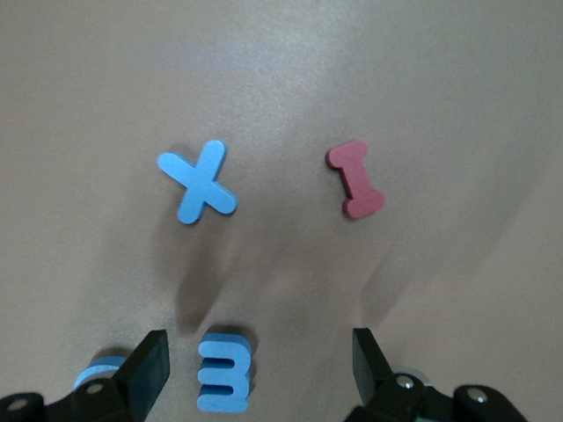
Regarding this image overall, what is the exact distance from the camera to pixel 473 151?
15.3 centimetres

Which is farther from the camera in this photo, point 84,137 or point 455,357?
point 455,357

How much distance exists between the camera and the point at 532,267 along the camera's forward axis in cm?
16.3

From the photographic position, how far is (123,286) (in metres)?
0.157

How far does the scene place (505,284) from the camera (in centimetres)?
16.3

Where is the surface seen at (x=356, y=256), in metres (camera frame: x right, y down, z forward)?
(0.034, 0.020, 0.159)

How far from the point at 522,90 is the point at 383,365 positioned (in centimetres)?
13.3

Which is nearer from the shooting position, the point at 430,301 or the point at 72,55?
the point at 72,55

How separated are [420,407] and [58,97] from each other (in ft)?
0.580

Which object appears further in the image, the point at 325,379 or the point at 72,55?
the point at 325,379

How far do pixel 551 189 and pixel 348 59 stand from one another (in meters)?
0.112

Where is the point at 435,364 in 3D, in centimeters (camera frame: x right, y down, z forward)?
(7.5, 7.6, 16.8)

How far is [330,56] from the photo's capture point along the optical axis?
145 millimetres

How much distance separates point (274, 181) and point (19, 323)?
0.137 m

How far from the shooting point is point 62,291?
156 mm

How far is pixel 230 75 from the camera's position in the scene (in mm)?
145

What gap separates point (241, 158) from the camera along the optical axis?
15.0 centimetres
